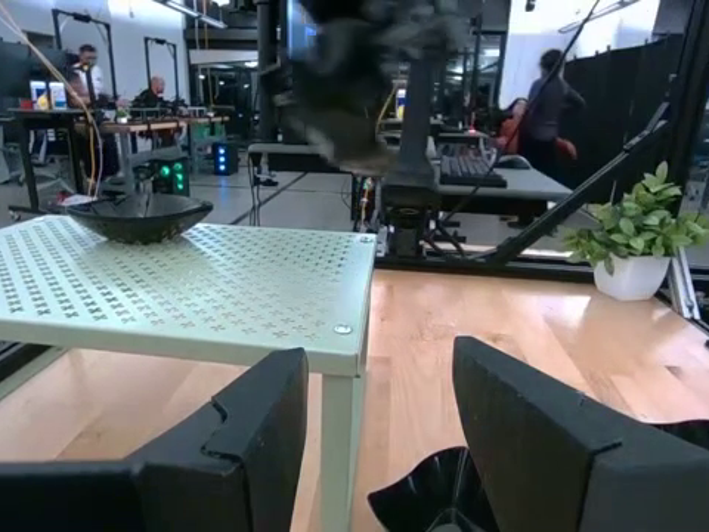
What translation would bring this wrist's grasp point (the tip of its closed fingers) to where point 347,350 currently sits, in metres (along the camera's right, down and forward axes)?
(-0.008, 0.019, 0.111)

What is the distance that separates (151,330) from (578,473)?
20.9 centimetres

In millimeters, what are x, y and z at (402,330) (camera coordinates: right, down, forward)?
(55, 75, 558)

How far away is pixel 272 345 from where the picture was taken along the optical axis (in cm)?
22.1

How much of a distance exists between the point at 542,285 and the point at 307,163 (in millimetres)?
676

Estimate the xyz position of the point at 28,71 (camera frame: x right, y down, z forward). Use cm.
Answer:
(-247.5, -147.6, 349.8)

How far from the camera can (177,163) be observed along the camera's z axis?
13.838ft

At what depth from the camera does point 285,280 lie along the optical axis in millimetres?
306

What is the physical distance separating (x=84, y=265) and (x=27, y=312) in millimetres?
81

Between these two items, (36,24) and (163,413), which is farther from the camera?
(36,24)

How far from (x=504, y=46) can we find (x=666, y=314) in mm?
3742

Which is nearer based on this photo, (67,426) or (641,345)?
(67,426)

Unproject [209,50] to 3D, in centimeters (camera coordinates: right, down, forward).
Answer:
(-136.5, -201.1, 441.8)

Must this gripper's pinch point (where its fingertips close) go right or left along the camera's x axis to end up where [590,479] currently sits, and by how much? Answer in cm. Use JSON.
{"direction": "right", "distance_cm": 2.4}

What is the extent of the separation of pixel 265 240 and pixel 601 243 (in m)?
0.495

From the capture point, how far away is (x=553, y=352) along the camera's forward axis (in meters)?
0.522

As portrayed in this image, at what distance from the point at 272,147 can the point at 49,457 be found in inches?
38.15

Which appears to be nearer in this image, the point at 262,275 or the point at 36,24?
the point at 262,275

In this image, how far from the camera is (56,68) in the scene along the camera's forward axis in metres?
3.472

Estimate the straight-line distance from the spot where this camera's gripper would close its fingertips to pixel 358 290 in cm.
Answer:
18.6

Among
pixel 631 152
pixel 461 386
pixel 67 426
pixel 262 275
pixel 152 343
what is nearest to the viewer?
pixel 461 386

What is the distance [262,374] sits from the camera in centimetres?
8.5

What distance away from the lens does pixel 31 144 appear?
11.071ft

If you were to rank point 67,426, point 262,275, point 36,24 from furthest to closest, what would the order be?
1. point 36,24
2. point 67,426
3. point 262,275

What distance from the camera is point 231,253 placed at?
0.357 metres

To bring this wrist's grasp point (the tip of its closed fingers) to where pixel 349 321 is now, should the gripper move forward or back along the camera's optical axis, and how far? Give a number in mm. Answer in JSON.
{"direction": "forward", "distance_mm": 142}

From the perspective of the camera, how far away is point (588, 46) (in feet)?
12.637
